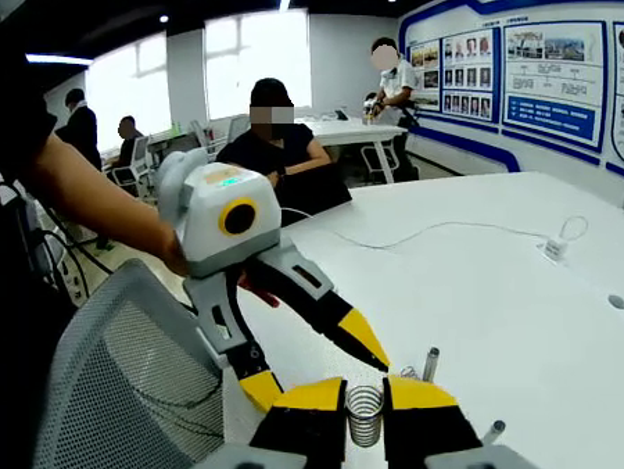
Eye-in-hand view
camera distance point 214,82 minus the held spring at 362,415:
151.5 inches
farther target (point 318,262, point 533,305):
point 318,262
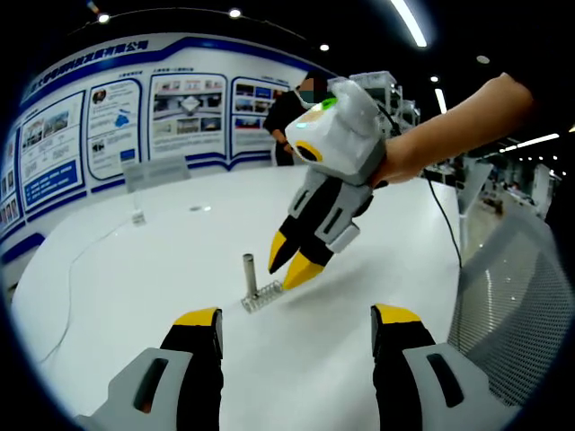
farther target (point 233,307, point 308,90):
point 308,90
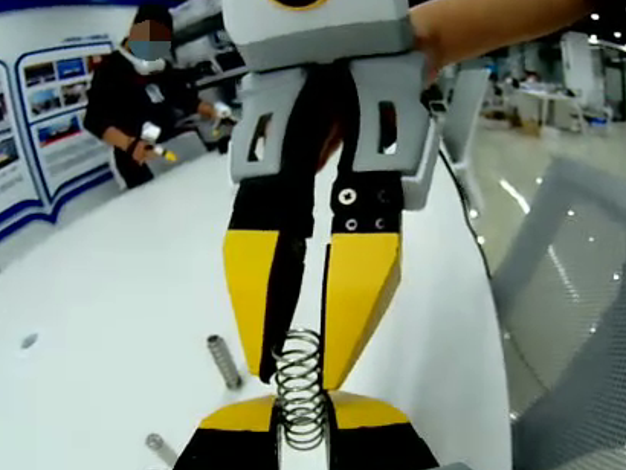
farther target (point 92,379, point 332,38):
point 92,379
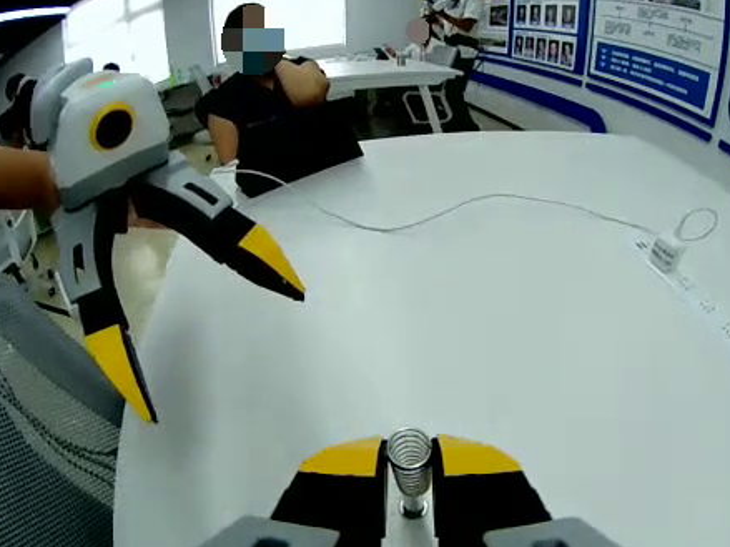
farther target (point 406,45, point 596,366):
point 406,45
